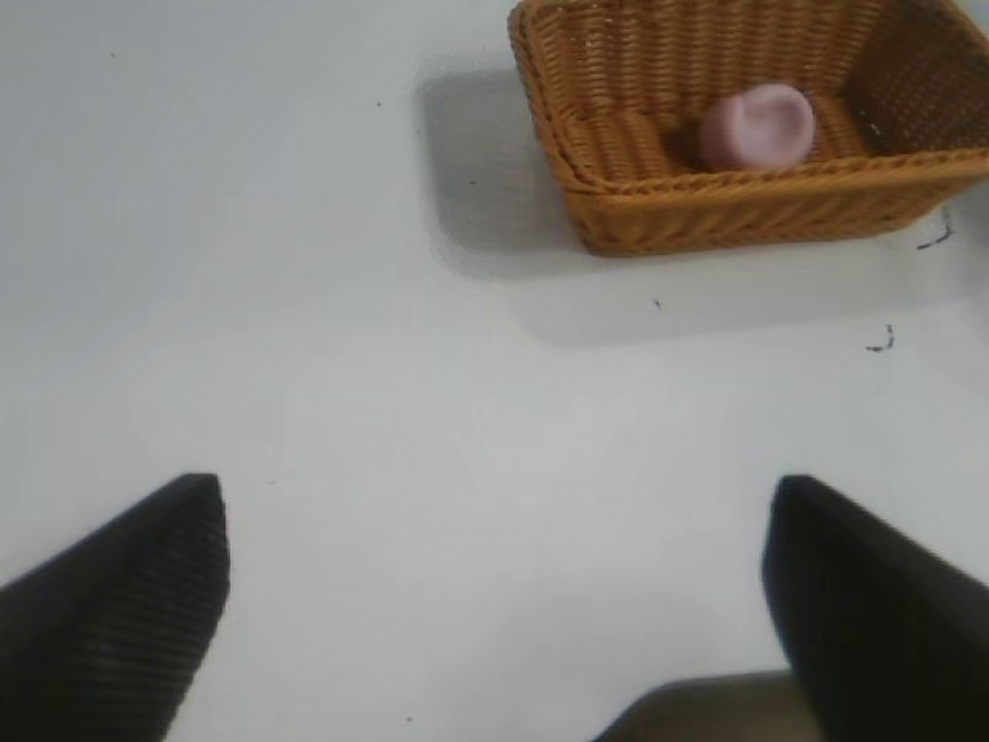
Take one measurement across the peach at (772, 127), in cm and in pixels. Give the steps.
Physical size ≈ 6.4 cm
Edge pixels: (699, 127), (815, 127)
Apparent size = 815 - 699 = 116 px
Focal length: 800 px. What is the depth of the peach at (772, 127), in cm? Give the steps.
Depth = focal length · physical size / apparent size = 800 · 6.4 / 116 = 44.1 cm
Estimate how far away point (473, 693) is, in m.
0.31
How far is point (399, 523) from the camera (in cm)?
34.9
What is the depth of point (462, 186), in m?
0.47
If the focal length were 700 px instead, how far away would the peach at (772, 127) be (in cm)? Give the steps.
Depth = focal length · physical size / apparent size = 700 · 6.4 / 116 = 38.6 cm
